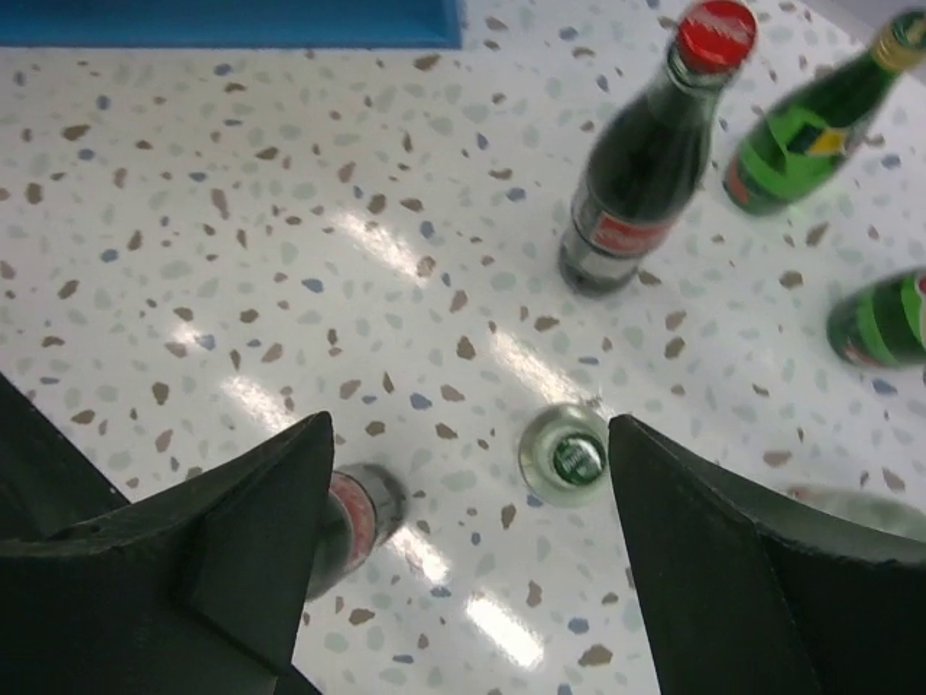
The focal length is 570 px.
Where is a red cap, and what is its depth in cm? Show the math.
Pixel: (718, 29)
Endpoints: (677, 36), (755, 36)
Size in pixels = 755 - 677 = 78 px
Actual size ≈ 2.6 cm
Distance from the camera = focal length * actual size / size in pixels = 570 * 2.6 / 78 = 19.0 cm
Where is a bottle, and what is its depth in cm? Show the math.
Pixel: (647, 159)
Endpoints: (615, 117), (700, 175)
Size in pixels = sqrt((700 - 615)^2 + (175 - 117)^2) = 103 px
Actual size ≈ 4.9 cm
Distance from the camera = focal length * actual size / size in pixels = 570 * 4.9 / 103 = 27.1 cm
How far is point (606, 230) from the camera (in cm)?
32.2
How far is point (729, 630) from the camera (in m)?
0.079
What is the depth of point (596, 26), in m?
0.503
